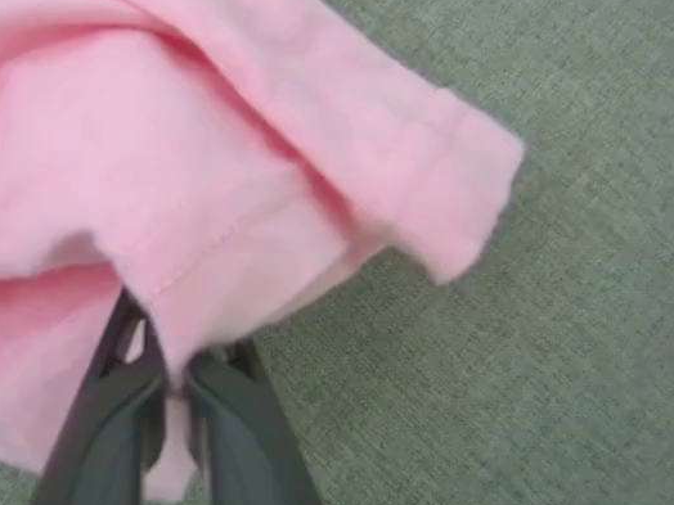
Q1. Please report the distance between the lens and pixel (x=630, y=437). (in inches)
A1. 6.9

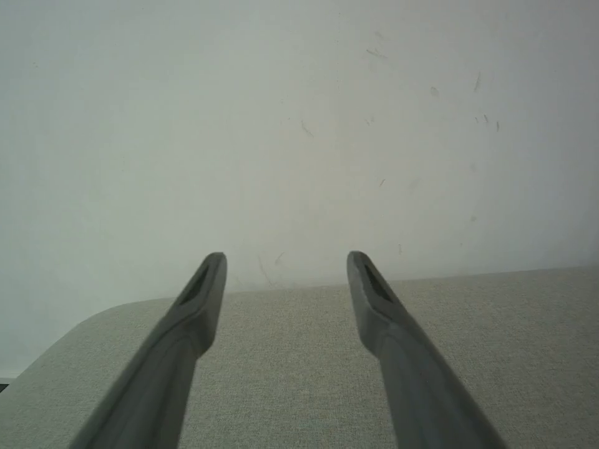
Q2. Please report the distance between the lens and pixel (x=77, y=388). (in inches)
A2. 13.3

